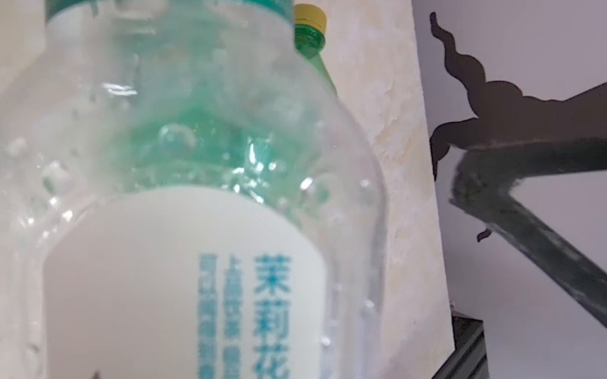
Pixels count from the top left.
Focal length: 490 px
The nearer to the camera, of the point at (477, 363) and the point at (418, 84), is the point at (418, 84).
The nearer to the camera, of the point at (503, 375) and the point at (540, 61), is the point at (540, 61).
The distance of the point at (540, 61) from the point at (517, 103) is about 42 mm.
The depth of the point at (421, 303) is 560 mm.
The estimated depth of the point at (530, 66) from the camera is 596 mm.
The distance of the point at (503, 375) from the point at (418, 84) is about 368 mm.
